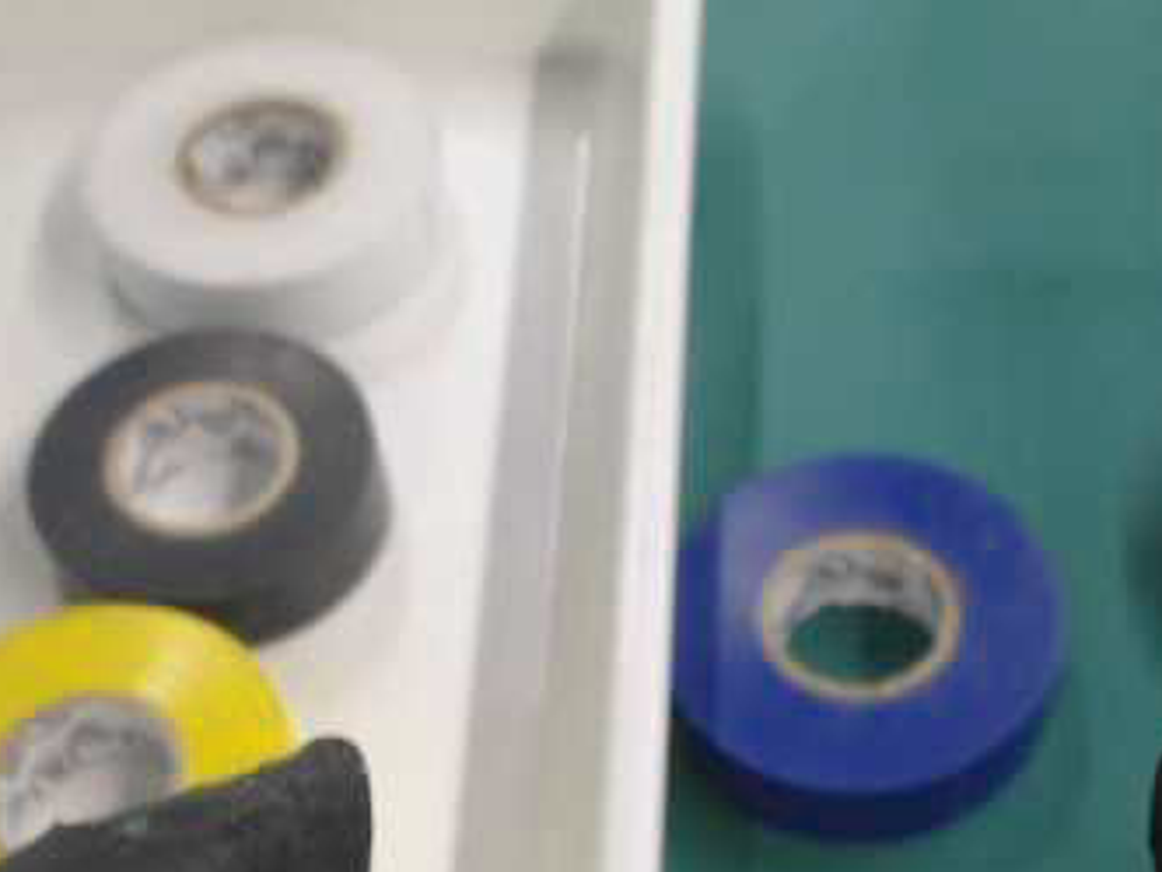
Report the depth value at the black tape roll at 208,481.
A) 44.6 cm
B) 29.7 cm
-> A) 44.6 cm
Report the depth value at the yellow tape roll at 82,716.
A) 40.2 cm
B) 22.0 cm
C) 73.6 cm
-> A) 40.2 cm
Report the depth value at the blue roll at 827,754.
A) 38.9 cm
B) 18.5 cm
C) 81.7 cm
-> A) 38.9 cm
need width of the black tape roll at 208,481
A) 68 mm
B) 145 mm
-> A) 68 mm
